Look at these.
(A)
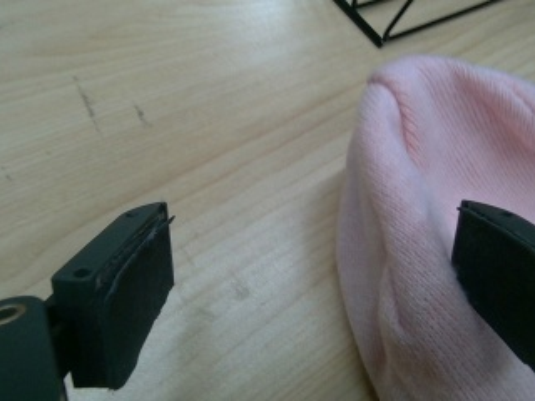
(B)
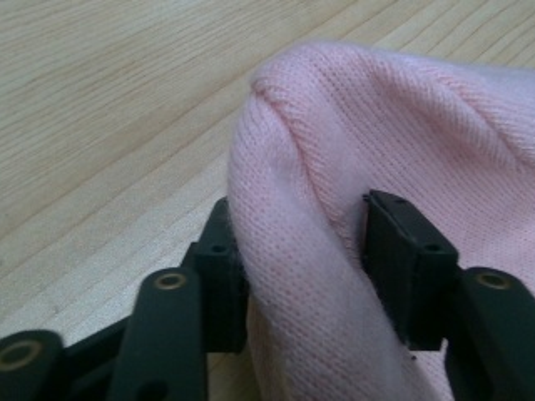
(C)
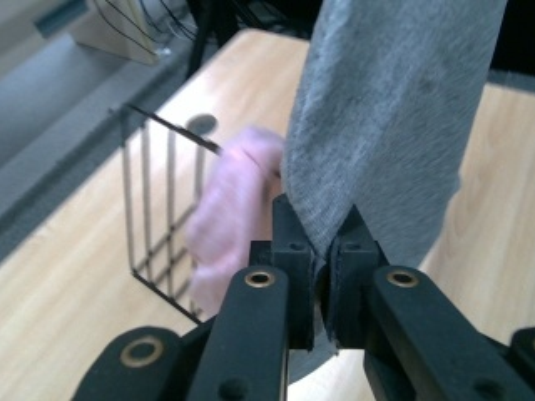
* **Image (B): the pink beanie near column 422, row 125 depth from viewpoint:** 10.1 centimetres.
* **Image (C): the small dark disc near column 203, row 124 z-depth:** 55.7 centimetres.
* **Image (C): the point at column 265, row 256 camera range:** 8.8 centimetres.
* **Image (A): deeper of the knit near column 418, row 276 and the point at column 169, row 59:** The point at column 169, row 59.
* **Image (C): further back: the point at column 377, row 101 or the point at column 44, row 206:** The point at column 44, row 206.
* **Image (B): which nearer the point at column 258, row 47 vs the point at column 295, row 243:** The point at column 295, row 243.
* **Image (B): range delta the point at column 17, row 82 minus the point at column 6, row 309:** 2.3 centimetres.
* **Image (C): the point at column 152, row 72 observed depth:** 163.6 centimetres.
